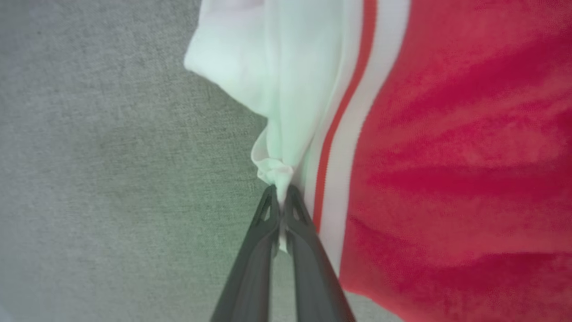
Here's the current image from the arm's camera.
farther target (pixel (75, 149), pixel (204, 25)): Pixel (75, 149).
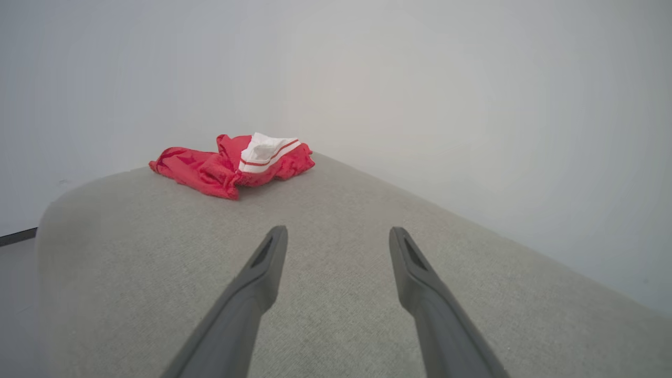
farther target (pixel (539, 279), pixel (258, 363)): Pixel (539, 279).
